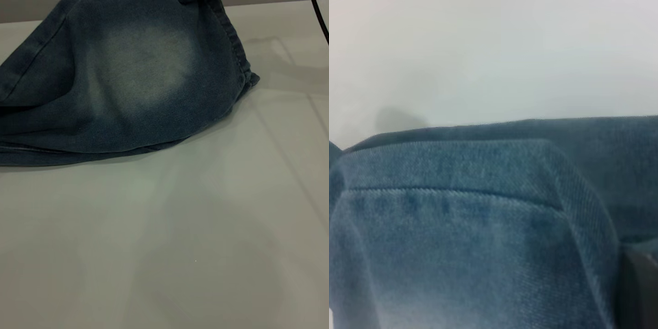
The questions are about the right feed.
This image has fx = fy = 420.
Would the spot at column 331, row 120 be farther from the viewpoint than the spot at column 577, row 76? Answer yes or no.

Yes

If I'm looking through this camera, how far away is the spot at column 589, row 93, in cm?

34.8

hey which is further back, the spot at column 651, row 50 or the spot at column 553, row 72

spot at column 553, row 72

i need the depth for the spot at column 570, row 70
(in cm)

37.0

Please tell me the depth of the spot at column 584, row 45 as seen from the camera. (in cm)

37.1

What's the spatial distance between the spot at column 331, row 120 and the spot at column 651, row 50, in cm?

42.8

